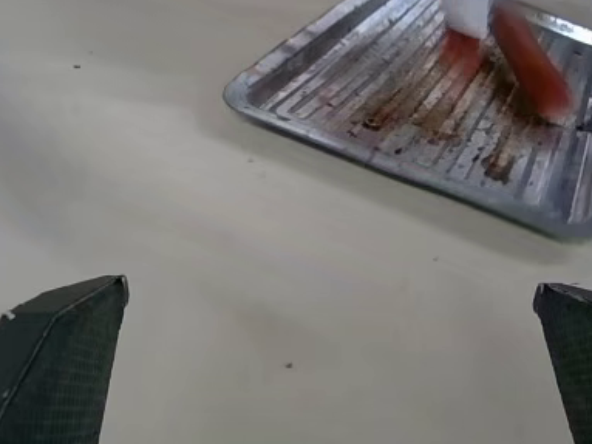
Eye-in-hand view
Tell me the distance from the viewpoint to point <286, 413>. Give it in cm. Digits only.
13.5
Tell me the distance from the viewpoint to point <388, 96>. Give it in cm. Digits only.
26.0
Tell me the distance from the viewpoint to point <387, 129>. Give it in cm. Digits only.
24.0
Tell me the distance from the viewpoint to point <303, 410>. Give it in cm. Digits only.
13.6
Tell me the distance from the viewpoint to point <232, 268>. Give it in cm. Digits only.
17.1
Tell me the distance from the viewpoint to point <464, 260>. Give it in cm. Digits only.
19.0
